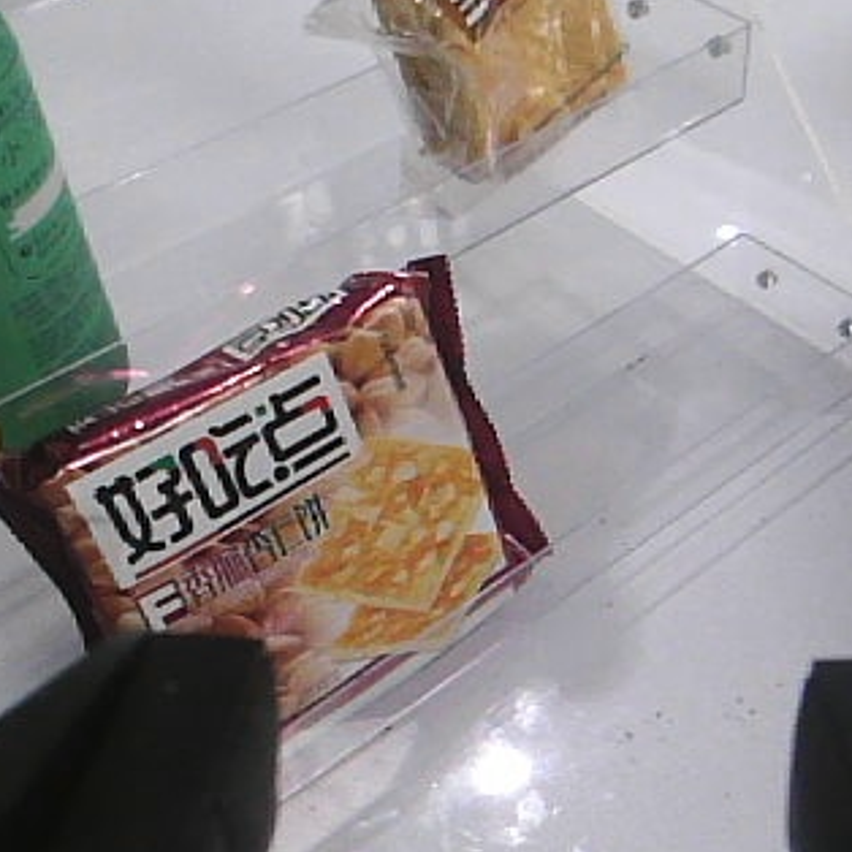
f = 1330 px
How broad is the maroon cracker packet @ (305, 489)? Round it.
Maybe 14 centimetres.

please estimate depth for the maroon cracker packet @ (305, 489)
Round it.
Roughly 39 centimetres from the viewpoint.

